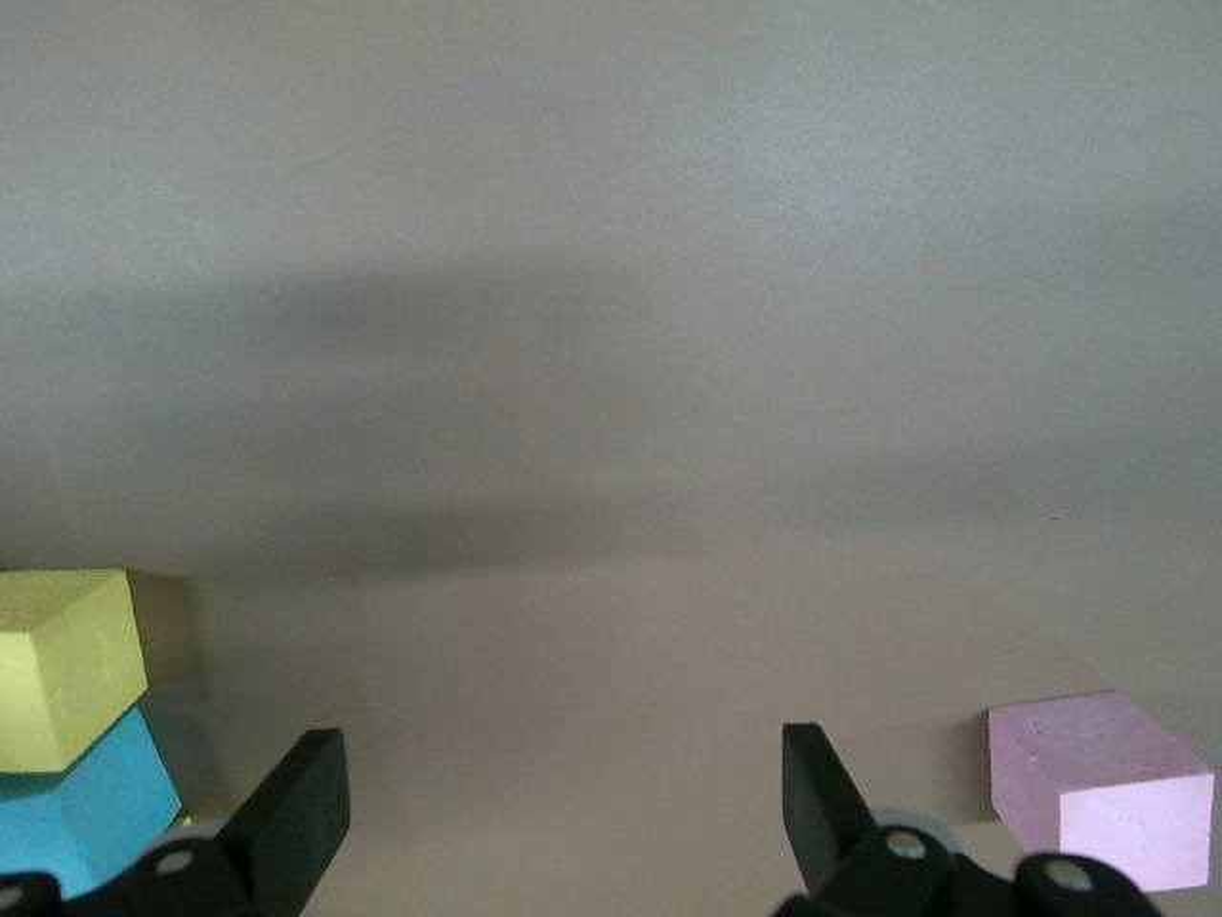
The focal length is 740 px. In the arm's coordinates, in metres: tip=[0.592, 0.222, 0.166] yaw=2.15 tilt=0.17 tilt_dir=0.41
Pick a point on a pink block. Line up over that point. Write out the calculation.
Pink block: pixel (1093, 782)
Spot straight below the gripper: (597, 488)
Gap right in the picture ~ 0.207 m
Gap up in the picture ~ -0.114 m
Picture right, in the arm's axes = (cos(yaw), sin(yaw)) = (cos(2.15), sin(2.15)) = (-0.547, 0.837)
Picture up, in the arm's axes = (-sin(yaw), cos(yaw)) = (-0.837, -0.547)
Move = gap right * picture right + gap up * picture up = 0.207 * (-0.547, 0.837) + (-0.114) * (-0.837, -0.547) = (-0.018, 0.236) m
Target = tip + move = (0.592, 0.222) + (-0.018, 0.236) = (0.574, 0.458) m
Distance to move = sqrt((-0.018)**2 + 0.236**2) = 0.237 m
Lined up before moving (within 0.02 m)? 0.237 >= 0.02, so no
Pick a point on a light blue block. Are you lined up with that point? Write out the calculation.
Light blue block: pixel (79, 822)
Spot straight below the gripper: (597, 488)
Gap right in the picture ~ -0.219 m
Gap up in the picture ~ -0.127 m
Picture right, in the arm's axes = (cos(yaw), sin(yaw)) = (cos(2.15), sin(2.15)) = (-0.547, 0.837)
Picture up, in the arm's axes = (-sin(yaw), cos(yaw)) = (-0.837, -0.547)
Move = gap right * picture right + gap up * picture up = -0.219 * (-0.547, 0.837) + (-0.127) * (-0.837, -0.547) = (0.226, -0.114) m
Target = tip + move = (0.592, 0.222) + (0.226, -0.114) = (0.818, 0.108) m
Distance to move = sqrt(0.226**2 + (-0.114)**2) = 0.253 m
Lined up (within 0.02 m)? 0.253 >= 0.02, so no
